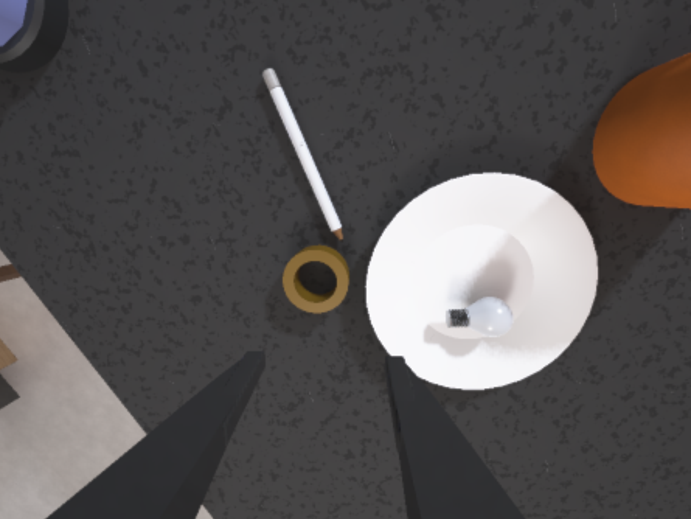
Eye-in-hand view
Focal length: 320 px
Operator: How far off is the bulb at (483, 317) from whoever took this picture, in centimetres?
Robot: 22.1 cm
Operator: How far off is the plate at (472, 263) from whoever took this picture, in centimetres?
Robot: 23.8 cm
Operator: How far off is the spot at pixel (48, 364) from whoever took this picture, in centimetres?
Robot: 136.1 cm
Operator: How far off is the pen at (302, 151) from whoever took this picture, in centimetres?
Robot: 22.3 cm
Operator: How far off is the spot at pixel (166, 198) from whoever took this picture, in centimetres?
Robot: 24.3 cm
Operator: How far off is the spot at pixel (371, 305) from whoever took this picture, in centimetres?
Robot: 23.4 cm
